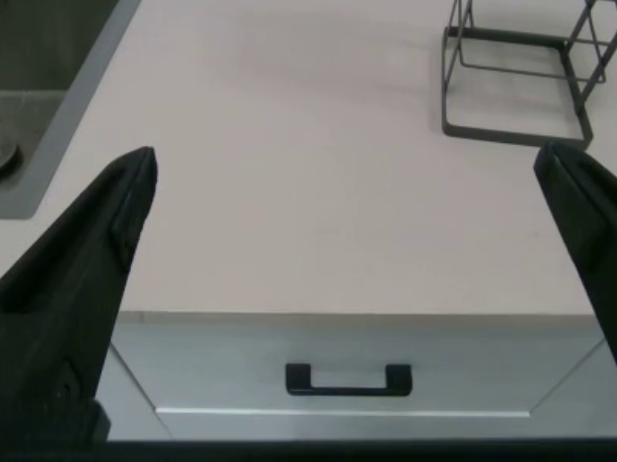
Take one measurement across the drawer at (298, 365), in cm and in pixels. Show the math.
Actual span ≈ 36.1 cm
Opposite edges: (126, 364), (572, 368)
Span in the image = sqrt((572 - 126)^2 + (368 - 364)^2) = 446 px
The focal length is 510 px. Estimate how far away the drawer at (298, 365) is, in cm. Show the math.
Distance from the camera = focal length * actual span / span in the image = 510 * 36.1 / 446 = 41.3 cm
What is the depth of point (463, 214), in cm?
36.4
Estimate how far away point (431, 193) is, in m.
0.38
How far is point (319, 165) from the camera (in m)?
0.40
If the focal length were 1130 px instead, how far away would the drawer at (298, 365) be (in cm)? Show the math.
Distance from the camera = focal length * actual span / span in the image = 1130 * 36.1 / 446 = 91.5 cm
